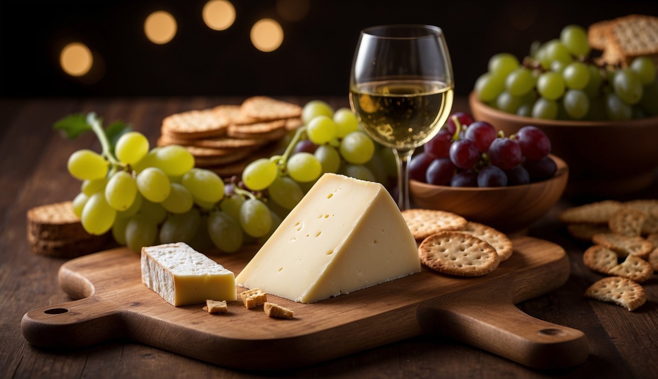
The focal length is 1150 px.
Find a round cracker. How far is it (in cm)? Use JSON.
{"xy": [458, 254], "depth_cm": 83.3}
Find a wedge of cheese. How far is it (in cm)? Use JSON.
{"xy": [334, 244], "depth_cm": 79.1}
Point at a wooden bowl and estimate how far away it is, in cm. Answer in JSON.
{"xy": [494, 201], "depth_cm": 89.1}
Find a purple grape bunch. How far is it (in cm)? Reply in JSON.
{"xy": [483, 155], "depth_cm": 91.2}
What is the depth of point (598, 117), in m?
1.01
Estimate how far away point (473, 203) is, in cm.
89.7
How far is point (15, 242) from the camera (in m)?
0.96
